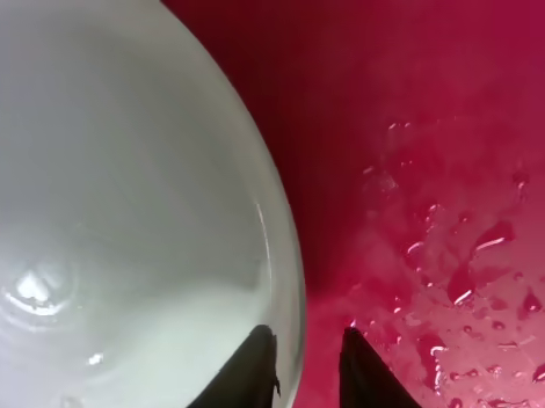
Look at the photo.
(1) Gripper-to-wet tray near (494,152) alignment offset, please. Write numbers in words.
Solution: Right: two inches; up: two inches
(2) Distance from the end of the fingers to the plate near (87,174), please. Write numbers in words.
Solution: Three inches
